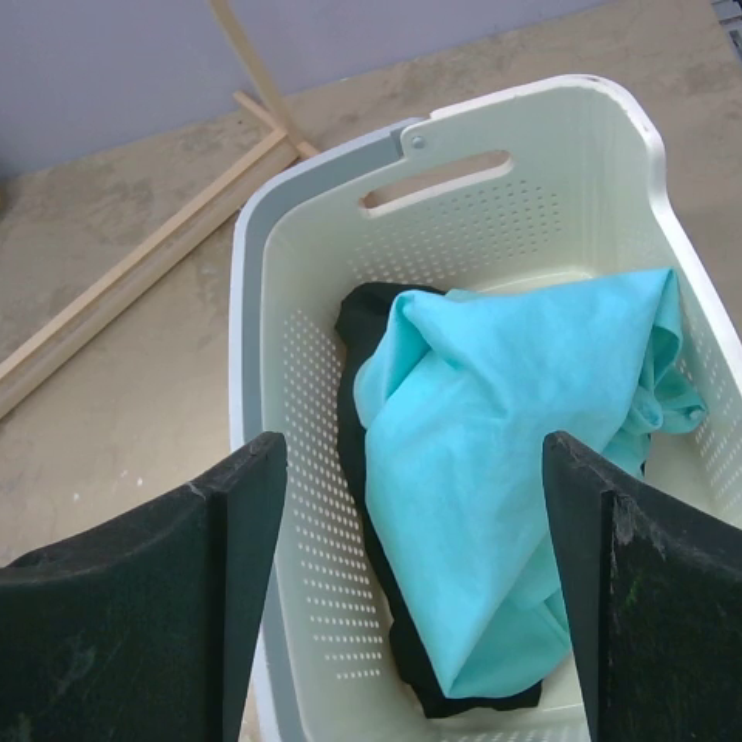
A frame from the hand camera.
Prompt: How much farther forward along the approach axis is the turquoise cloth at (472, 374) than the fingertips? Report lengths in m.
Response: 0.136 m

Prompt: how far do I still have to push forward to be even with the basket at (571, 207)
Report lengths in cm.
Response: 30.6 cm

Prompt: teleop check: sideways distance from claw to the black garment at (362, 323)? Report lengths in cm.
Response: left by 4.2 cm

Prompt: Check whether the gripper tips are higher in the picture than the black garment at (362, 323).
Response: no

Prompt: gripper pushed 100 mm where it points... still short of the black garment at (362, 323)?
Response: yes

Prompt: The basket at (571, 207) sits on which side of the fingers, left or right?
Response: right

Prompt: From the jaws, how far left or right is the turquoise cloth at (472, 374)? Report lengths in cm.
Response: right by 3.2 cm

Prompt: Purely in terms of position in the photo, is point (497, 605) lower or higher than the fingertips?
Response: lower

